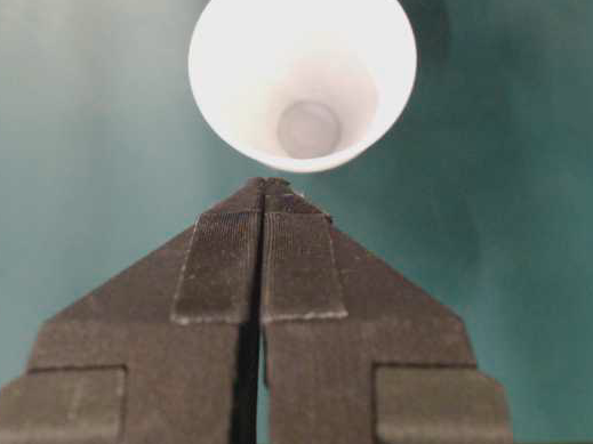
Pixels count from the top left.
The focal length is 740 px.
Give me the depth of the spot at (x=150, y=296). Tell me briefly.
About 9.6 centimeters.
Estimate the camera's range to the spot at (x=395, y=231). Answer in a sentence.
The camera is 32.2 centimeters from the spot at (x=395, y=231).
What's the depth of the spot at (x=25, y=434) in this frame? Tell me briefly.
Somewhere near 7.8 centimeters.
